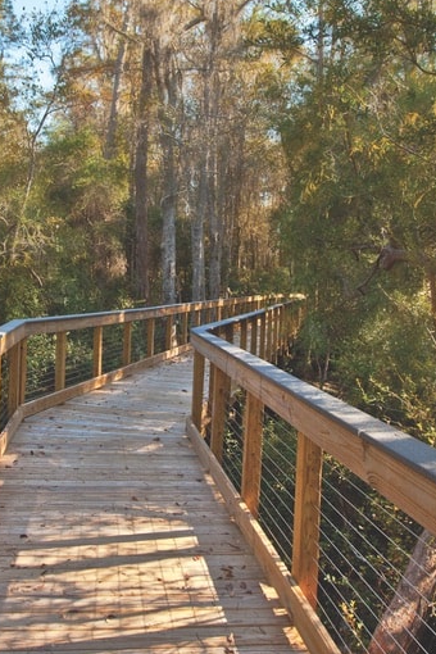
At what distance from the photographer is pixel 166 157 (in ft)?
50.6

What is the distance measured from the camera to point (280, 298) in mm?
15232

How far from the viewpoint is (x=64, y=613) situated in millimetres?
2592

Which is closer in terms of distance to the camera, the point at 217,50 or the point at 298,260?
the point at 298,260

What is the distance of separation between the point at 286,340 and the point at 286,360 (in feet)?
2.58

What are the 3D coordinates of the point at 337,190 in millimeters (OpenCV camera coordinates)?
(1529, -1789, 8420)

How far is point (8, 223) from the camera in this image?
12.3 metres

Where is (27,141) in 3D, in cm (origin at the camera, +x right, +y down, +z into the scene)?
(-412, -402, 1319)

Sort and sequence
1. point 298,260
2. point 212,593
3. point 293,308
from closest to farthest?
point 212,593 → point 298,260 → point 293,308

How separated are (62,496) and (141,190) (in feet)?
41.8

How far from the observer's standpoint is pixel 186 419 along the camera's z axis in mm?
6384

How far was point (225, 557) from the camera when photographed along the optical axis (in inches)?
128

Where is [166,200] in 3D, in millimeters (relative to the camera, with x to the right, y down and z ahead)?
(-1263, -3035, 15025)

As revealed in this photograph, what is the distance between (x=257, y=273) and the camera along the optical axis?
2235 centimetres

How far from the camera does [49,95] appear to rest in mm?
12521

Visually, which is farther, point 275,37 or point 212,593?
point 275,37

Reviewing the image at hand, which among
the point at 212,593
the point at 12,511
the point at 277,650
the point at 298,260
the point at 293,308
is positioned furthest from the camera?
the point at 293,308

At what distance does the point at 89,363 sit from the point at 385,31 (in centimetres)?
828

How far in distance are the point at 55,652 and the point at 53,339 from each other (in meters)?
10.7

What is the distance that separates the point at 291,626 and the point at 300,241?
7.02 metres

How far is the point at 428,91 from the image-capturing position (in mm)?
7984

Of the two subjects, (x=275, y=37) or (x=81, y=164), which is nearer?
(x=275, y=37)

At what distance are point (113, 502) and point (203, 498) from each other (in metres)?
0.58
